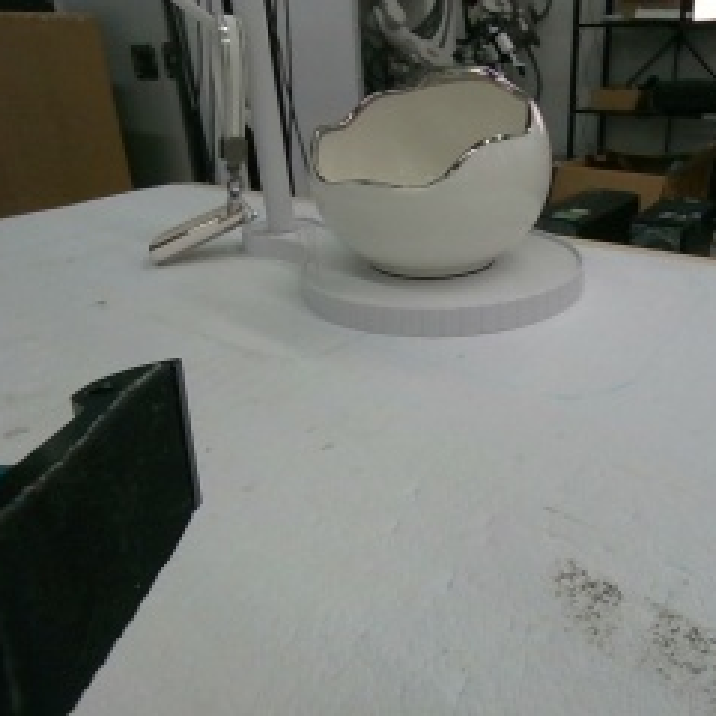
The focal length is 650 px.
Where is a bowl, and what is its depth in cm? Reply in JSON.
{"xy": [386, 156], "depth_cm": 39.6}
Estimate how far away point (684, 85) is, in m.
2.561
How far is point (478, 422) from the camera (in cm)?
25.1
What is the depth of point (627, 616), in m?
0.165
